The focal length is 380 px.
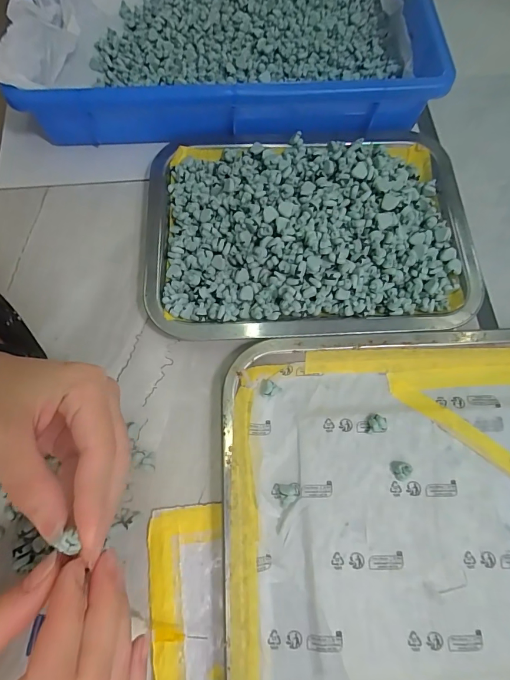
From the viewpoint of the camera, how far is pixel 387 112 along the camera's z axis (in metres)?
0.360

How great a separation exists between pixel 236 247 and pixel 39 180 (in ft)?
0.663

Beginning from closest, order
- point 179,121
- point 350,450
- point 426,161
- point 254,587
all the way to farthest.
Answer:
point 254,587, point 350,450, point 179,121, point 426,161

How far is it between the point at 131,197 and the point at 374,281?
0.230 m

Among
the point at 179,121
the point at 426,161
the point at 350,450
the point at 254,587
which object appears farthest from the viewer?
the point at 426,161

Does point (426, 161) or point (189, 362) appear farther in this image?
point (426, 161)

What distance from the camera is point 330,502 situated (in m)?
0.262

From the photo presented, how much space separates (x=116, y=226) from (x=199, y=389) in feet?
0.549

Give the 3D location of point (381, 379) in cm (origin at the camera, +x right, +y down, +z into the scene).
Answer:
(9.8, 3.1, 29.8)

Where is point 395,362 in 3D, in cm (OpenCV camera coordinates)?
(10.8, 1.7, 29.5)

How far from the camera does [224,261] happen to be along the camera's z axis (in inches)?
12.13

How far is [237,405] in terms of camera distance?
10.69 inches

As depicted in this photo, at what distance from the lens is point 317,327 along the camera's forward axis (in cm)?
29.1

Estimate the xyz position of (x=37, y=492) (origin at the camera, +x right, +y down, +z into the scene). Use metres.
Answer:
(-0.098, 0.069, 0.172)

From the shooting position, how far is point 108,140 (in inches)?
13.99

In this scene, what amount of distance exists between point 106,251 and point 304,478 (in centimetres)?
24.5

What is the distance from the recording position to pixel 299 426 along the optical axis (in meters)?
0.281

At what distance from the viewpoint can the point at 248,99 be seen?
31.9cm

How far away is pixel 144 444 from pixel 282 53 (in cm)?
41.4

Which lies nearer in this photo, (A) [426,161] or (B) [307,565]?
(B) [307,565]

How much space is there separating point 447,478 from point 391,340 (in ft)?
0.343

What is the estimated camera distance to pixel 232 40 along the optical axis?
0.411 meters

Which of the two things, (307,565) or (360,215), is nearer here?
(307,565)
